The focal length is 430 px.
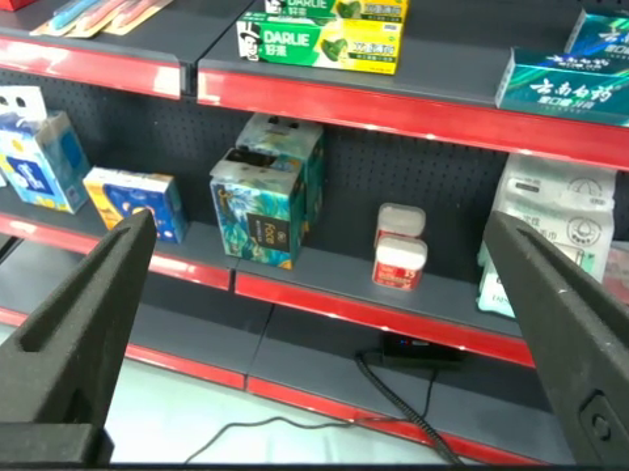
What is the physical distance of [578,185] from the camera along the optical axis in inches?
28.72

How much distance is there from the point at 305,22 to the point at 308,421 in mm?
916

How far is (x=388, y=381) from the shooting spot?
999 millimetres

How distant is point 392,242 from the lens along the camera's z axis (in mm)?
725

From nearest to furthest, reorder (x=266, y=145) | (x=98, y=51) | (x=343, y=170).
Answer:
(x=98, y=51) → (x=266, y=145) → (x=343, y=170)

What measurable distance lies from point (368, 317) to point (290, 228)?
0.205 m

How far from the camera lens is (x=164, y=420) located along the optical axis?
1063 millimetres

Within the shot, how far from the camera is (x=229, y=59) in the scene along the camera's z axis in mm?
492

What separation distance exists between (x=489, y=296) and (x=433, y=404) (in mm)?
388

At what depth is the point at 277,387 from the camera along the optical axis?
969 millimetres

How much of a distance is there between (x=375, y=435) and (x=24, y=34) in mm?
1045

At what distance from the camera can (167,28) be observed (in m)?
0.542

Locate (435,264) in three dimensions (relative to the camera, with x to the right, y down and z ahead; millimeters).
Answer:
(221, 55, 797)

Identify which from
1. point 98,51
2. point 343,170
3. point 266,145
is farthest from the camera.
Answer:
point 343,170

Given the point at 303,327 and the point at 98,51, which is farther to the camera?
the point at 303,327

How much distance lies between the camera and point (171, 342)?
3.298 ft

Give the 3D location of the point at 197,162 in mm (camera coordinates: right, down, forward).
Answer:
(-259, -160, 941)

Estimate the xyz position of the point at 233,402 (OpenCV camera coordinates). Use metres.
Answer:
(-0.206, 0.430, 1.082)

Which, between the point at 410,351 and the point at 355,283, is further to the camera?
the point at 410,351

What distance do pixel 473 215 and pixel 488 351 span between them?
0.932ft

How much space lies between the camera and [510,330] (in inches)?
27.93

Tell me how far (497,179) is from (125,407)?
102.6cm

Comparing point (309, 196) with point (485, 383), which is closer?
point (309, 196)
